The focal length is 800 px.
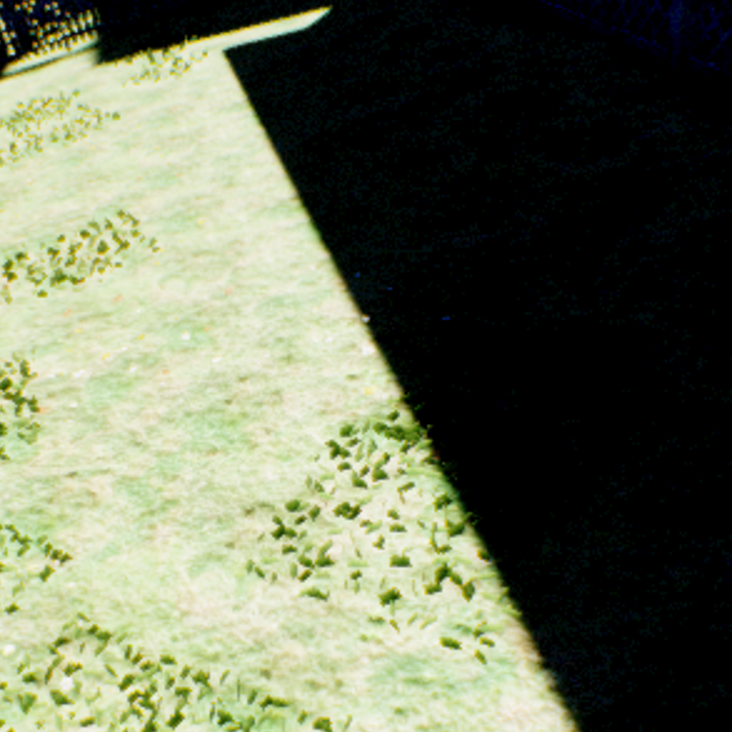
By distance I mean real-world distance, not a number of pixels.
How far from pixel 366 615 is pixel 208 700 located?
0.95 m

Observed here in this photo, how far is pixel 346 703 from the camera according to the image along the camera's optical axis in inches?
150

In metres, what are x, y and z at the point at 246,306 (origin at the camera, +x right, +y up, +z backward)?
(-1.12, 0.51, -7.23)

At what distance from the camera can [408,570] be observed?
14.6ft

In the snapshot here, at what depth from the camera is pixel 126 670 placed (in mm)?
4138

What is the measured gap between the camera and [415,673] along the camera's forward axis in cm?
390

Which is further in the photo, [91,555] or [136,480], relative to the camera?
[136,480]

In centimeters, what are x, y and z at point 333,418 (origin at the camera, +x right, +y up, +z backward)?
(-26, -39, -568)

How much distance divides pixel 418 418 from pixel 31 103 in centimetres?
1293

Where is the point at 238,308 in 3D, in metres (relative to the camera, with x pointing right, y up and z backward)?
(-1.19, 0.49, -7.22)

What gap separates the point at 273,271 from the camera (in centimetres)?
768

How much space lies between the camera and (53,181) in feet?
37.0

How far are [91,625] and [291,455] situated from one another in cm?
174

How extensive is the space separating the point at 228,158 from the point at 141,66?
6594mm

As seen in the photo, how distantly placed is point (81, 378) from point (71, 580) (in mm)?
2435

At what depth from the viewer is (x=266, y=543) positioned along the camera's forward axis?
15.7ft

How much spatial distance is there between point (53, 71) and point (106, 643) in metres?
16.0

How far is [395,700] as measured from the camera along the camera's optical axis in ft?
12.4

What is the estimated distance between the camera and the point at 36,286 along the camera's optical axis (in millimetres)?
8499
